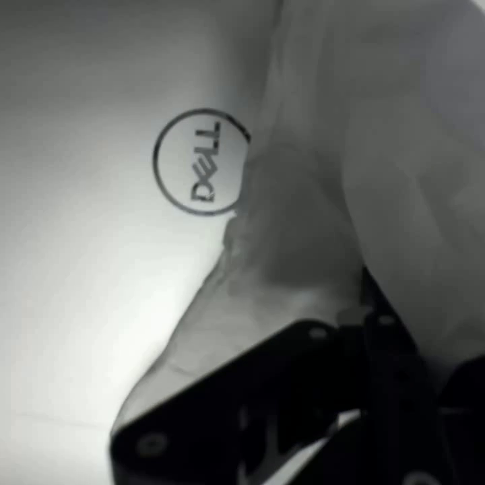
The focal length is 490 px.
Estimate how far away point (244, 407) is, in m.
0.095
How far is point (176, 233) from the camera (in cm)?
18.2
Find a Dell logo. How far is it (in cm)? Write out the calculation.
Pixel: (203, 161)
Endpoints: (188, 212), (208, 109)
Apparent size = √((208 - 188)² + (212 - 109)²) = 105 px
True size ≈ 3.8 cm
Distance from the camera = focal length · true size / apparent size = 490 · 3.8 / 105 = 17.7 cm
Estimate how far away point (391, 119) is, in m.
0.132
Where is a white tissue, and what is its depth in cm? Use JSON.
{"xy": [466, 188], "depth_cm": 11.9}
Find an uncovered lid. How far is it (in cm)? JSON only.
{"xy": [29, 270], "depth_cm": 18.7}
